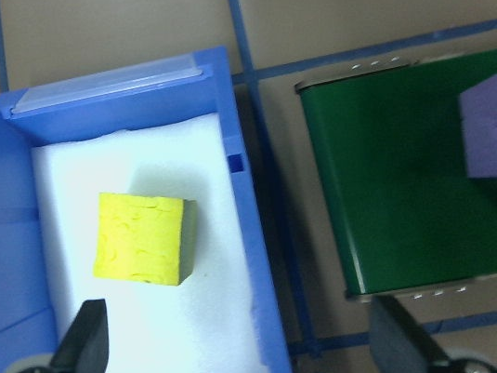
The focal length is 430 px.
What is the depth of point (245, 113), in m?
0.372
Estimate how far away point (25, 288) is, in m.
0.317
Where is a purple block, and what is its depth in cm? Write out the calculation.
Pixel: (477, 100)
Edges: (477, 85), (477, 177)
Apparent size = 177 - 85 = 92 px
Physical size ≈ 6.4 cm
Depth = focal length × physical size / apparent size = 430 × 6.4 / 92 = 29.9 cm
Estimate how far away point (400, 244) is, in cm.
31.4
